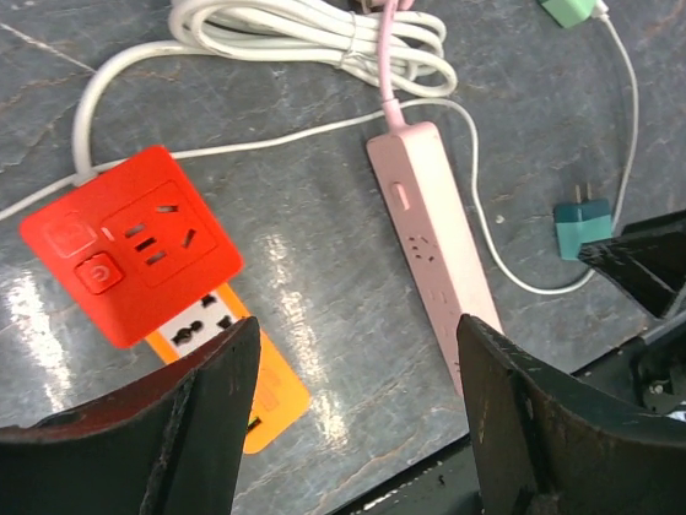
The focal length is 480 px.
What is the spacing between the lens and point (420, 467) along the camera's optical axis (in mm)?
347

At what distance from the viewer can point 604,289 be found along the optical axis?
0.423 m

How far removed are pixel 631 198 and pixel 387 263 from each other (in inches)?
10.51

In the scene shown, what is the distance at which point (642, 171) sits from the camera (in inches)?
17.37

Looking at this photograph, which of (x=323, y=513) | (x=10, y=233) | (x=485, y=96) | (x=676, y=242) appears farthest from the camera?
(x=485, y=96)

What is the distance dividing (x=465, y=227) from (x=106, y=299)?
7.75 inches

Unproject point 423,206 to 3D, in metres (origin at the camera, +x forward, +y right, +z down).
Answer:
(0.275, 0.047, -0.029)

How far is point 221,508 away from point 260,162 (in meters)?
0.218

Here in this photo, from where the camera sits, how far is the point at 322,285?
312mm

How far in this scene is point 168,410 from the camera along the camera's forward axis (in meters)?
0.081

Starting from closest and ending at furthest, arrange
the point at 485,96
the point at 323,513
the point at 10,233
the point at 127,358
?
the point at 10,233
the point at 127,358
the point at 323,513
the point at 485,96

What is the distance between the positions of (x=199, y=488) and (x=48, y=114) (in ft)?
0.752

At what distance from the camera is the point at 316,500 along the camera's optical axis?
0.314m

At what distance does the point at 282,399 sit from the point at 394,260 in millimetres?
121

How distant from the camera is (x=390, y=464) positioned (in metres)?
0.337

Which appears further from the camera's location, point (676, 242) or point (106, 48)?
point (676, 242)

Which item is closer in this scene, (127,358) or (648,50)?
(127,358)

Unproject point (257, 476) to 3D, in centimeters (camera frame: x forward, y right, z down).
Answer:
(29.8, -5.3, 13.6)

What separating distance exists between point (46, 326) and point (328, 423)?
0.174m

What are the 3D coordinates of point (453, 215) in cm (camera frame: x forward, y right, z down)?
(28.3, 6.5, -2.5)

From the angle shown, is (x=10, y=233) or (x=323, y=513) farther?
(x=323, y=513)

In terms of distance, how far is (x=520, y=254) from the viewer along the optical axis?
38.1cm

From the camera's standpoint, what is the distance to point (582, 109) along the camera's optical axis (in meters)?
0.406
